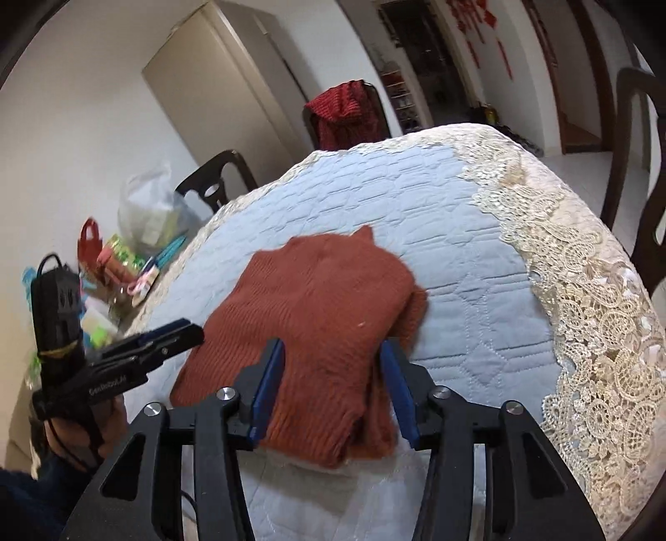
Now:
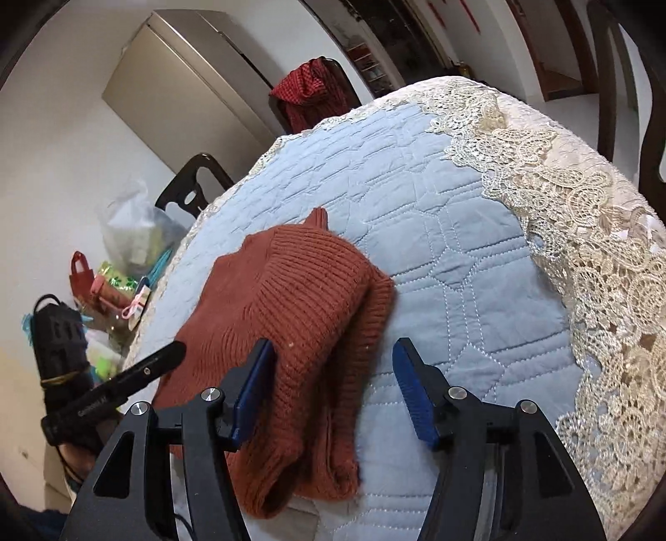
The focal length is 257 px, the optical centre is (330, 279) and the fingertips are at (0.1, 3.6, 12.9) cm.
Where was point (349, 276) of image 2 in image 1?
[400, 282]
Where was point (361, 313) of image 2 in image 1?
[405, 312]
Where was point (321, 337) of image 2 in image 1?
[375, 327]
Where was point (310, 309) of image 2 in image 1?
[367, 302]
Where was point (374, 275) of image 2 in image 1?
[415, 286]
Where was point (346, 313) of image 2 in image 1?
[396, 311]
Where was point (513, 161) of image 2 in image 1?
[526, 214]
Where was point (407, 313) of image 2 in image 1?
[436, 318]
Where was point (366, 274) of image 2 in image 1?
[411, 284]
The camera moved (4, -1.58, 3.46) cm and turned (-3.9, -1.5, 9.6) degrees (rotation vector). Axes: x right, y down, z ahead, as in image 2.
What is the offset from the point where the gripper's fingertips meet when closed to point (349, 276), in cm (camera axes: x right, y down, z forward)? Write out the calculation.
Match in image 1: (400, 282)
Lens distortion: small
Corrected for the turn = (400, 282) rotated by (3.9, 1.5, -9.6) degrees = (406, 252)
Disparity in x = 406 - 349 = 57 px
Pixels from centre = 406 - 330 = 76 px
Depth = (focal length · move right - pixels from centre · move ahead) / disparity = (257 · 4 - 76 · 3.46) / 57 = (1028 - 262.96) / 57 = 765.04 / 57 = 13.4 cm
Right of the camera = (x - centre x) · depth / focal length = (349 - 330) · 13.4 / 257 = 1.0 cm
Down from the camera = (y - centre y) · depth / focal length = (276 - 279) · 13.4 / 257 = -0.2 cm
Offset = (right, down, depth) - fingertips = (1.0, -0.2, 13.4) - (0.1, 3.6, 12.9) = (0.9, -3.8, 0.5) cm
Is that point where the fingertips would close? no
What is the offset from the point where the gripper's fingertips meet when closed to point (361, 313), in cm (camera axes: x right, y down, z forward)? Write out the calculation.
Match in image 1: (405, 312)
Lens distortion: small
Corrected for the turn = (405, 312) rotated by (3.9, 1.5, -9.6) degrees = (415, 281)
Disparity in x = 415 - 361 = 54 px
Pixels from centre = 415 - 330 = 85 px
Depth = (focal length · move right - pixels from centre · move ahead) / disparity = (257 · 4 - 85 · 3.46) / 54 = (1028 - 294.1) / 54 = 733.9 / 54 = 13.6 cm
Right of the camera = (x - centre x) · depth / focal length = (361 - 330) · 13.6 / 257 = 1.6 cm
Down from the camera = (y - centre y) · depth / focal length = (313 - 279) · 13.6 / 257 = 1.8 cm
Offset = (right, down, depth) - fingertips = (1.6, 1.8, 13.6) - (0.1, 3.6, 12.9) = (1.5, -1.8, 0.7) cm
Is that point where the fingertips would close? maybe
